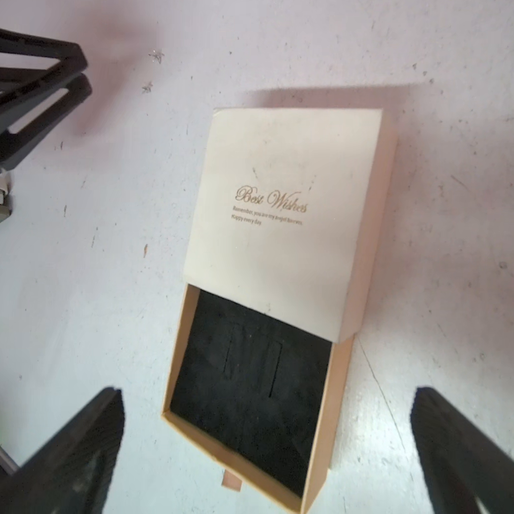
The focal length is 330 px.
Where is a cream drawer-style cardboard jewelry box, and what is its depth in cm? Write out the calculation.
Location: (297, 167)
Endpoints: (238, 476), (308, 109)
Apparent size = √((308 − 238)² + (476 − 109)²) = 374 px
Real size ≈ 16.9 cm
Depth = focal length × real size ÷ apparent size = 330 × 16.9 ÷ 374 = 14.9 cm
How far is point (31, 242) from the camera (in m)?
0.343
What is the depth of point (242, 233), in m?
0.171
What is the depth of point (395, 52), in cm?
17.3
